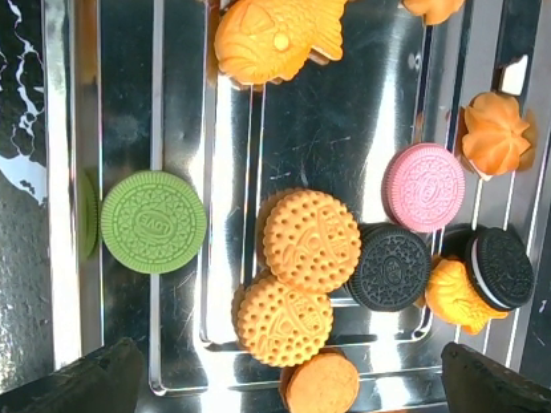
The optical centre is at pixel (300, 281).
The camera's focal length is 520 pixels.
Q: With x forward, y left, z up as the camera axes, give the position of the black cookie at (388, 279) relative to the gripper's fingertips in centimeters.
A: (11.3, -4.6, 2.0)
